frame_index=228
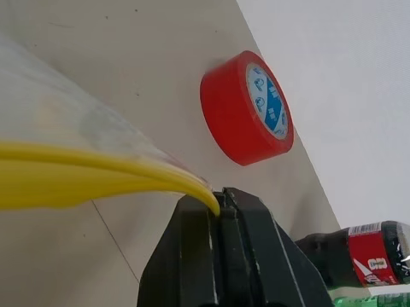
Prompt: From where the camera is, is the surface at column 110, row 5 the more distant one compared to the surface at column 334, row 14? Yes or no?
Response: no

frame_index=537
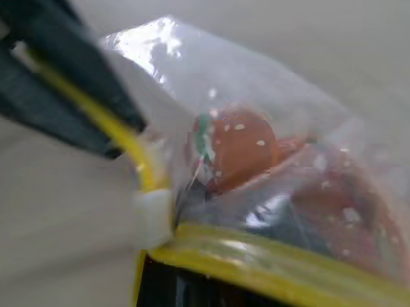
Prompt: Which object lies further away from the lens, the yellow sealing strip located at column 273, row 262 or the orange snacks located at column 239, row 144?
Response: the orange snacks

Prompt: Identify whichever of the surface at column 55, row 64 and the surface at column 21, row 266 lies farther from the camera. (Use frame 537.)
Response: the surface at column 21, row 266

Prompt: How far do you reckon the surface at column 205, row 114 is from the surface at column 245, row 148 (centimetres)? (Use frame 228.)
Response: 5.3 cm

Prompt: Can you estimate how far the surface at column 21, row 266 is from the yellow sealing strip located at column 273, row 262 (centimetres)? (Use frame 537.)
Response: 10.8 cm

